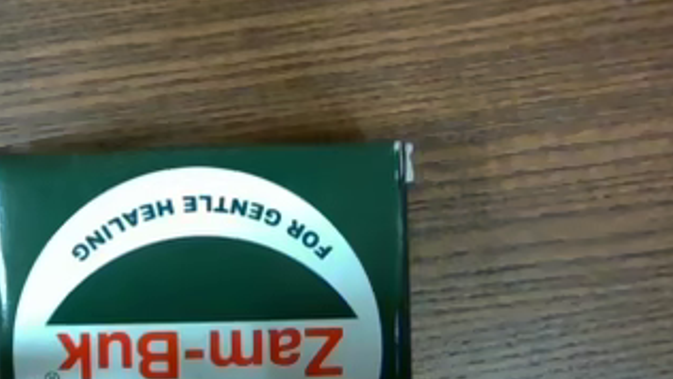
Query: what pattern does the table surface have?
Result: brown streaky wood grain
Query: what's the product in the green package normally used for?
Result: It's a balm that's rubbed on skin to soothe minor irritations.
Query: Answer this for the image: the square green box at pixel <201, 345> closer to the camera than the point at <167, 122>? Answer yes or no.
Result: yes
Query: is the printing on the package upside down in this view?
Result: yes, it's upside down
